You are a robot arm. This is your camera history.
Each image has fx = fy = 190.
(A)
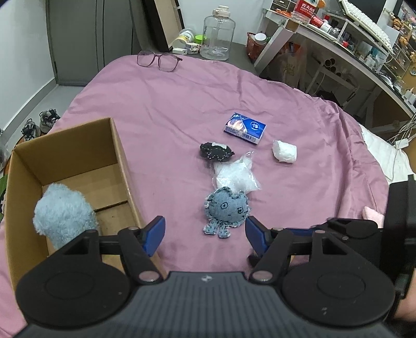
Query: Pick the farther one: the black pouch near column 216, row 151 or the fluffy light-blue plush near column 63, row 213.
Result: black pouch
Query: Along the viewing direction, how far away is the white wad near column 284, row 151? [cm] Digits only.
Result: 32.5
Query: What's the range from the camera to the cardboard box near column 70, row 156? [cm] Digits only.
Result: 22.1
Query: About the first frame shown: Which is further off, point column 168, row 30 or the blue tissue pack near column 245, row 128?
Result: point column 168, row 30
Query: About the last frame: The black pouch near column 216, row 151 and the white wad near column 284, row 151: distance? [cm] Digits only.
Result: 12.7
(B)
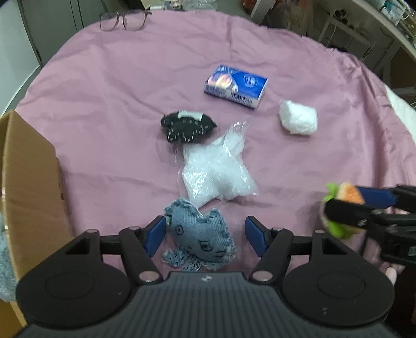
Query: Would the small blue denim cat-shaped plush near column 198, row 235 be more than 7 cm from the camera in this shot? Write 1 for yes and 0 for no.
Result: 1
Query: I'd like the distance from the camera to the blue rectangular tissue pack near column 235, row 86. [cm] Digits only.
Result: 22.1
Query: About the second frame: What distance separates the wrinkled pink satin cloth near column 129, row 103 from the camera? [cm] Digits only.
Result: 21.6
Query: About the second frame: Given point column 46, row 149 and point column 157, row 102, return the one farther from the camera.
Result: point column 157, row 102
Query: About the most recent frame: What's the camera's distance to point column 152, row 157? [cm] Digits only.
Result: 18.9
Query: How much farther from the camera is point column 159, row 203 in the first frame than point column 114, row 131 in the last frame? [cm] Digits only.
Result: 6.5
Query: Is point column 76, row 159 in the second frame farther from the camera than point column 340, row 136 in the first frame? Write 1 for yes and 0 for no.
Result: 0
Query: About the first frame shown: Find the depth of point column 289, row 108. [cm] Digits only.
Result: 46.6
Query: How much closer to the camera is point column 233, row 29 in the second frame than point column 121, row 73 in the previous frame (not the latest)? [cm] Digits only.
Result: 11.1
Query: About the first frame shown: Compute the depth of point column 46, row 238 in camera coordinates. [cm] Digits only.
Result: 19.2
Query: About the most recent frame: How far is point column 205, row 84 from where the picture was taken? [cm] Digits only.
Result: 22.9
